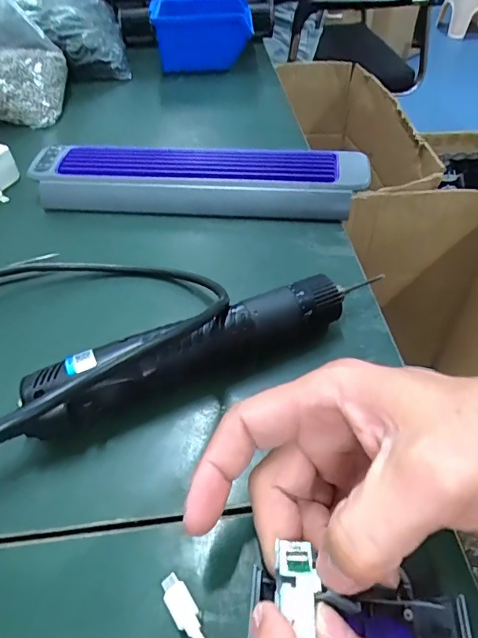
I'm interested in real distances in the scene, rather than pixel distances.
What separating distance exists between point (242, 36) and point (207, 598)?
609 mm

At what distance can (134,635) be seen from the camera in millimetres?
197

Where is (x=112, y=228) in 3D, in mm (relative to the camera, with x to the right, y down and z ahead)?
(-110, -78, 392)

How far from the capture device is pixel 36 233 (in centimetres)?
41.0

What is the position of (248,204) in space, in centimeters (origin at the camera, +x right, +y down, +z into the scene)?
(0.8, -9.7, 38.3)

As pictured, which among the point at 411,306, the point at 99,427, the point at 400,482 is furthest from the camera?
the point at 411,306

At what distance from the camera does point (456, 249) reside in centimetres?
86.4

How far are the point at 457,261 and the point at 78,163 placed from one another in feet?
2.45

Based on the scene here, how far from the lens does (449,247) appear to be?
2.822ft

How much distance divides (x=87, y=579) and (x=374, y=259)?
31.16 inches

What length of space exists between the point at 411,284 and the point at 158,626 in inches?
33.59

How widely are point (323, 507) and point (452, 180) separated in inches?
52.66

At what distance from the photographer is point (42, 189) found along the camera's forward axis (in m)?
0.40

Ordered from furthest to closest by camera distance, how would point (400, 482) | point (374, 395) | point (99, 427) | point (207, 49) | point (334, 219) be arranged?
point (207, 49) > point (334, 219) > point (99, 427) > point (374, 395) > point (400, 482)

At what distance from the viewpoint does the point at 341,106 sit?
1147 mm

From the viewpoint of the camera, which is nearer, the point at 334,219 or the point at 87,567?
the point at 87,567

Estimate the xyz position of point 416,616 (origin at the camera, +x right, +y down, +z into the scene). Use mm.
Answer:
(73, 122, 185)

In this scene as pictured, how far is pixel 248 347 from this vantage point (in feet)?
0.90

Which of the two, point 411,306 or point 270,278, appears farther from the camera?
point 411,306

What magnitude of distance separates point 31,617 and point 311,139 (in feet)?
4.17

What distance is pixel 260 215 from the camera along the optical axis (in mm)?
387

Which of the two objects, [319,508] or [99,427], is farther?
[99,427]

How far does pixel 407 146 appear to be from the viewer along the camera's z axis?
958mm
